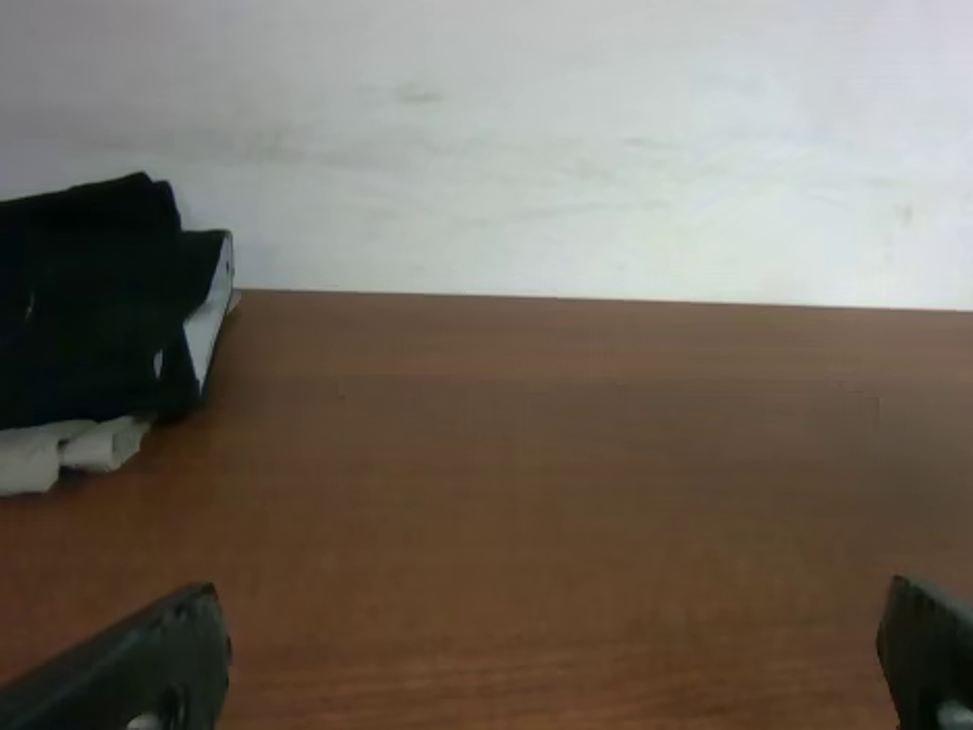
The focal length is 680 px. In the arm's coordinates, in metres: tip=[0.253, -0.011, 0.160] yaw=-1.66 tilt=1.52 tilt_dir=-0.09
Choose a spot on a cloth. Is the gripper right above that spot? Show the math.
Cloth: at (1, 464)
Where the gripper would land: below the image
Gap right in the image ~ -0.274 m
Gap up in the image ~ 0.206 m
Image right, in the arm's axes = (cos(yaw), sin(yaw)) = (cos(-1.66), sin(-1.66)) = (-0.089, -0.996)
Image up, in the arm's axes = (-sin(yaw), cos(yaw)) = (0.996, -0.089)
Move = gap right * image right + gap up * image up = -0.274 * (-0.089, -0.996) + 0.206 * (0.996, -0.089) = (0.230, 0.255) m
New position = tip + move = (0.253, -0.011) + (0.230, 0.255) = (0.483, 0.244) m
Length of the move = sqrt(0.230**2 + 0.255**2) = 0.343 m
Lined up (within 0.02 m)? 0.343 >= 0.02, so no
